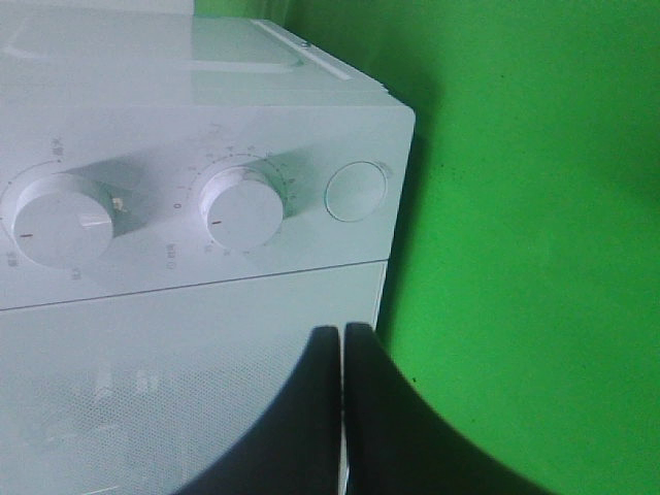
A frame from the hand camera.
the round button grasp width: 3 cm
